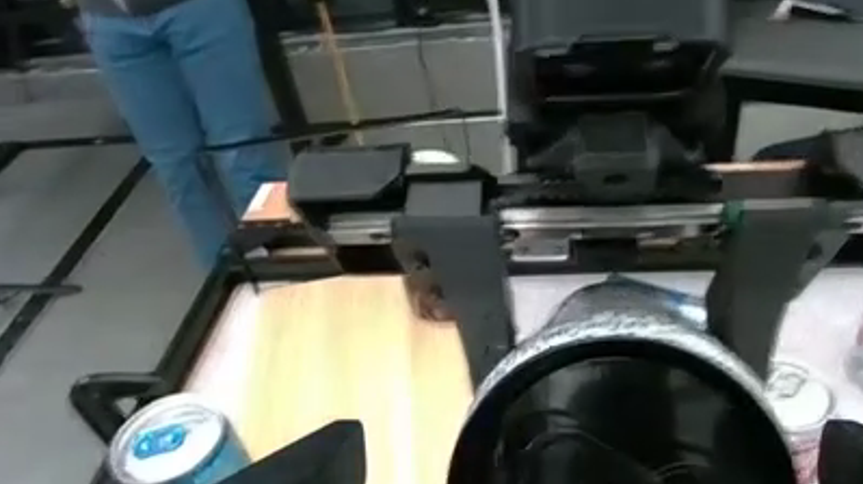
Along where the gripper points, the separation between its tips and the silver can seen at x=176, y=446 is 18.2 centimeters.
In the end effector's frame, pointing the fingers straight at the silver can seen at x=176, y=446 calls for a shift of 16.7 centimeters left and 10.3 centimeters down.
